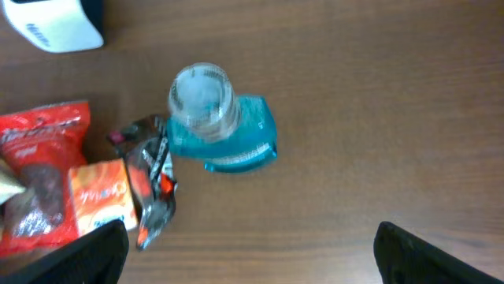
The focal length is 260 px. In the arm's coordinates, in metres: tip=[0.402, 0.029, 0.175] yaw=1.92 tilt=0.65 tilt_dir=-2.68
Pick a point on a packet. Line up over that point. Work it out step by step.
Packet: at (42, 131)
Spot straight below the gripper: (264, 209)
Error right in the image ≈ -0.251 m
Error up in the image ≈ 0.083 m
Image right, in the arm's axes = (cos(yaw), sin(yaw)) = (cos(1.92), sin(1.92)) = (-0.342, 0.940)
Image up, in the arm's axes = (-sin(yaw), cos(yaw)) = (-0.940, -0.342)
Move = error right · image right + error up · image up = -0.251 · (-0.342, 0.940) + 0.083 · (-0.940, -0.342) = (0.008, -0.264) m
Goal = tip + move = (0.402, 0.029) + (0.008, -0.264) = (0.410, -0.235) m
Length of the move = √(0.008² + (-0.264)²) = 0.264 m
Already lined up (within 0.02 m)? 0.264 ≥ 0.02, so no
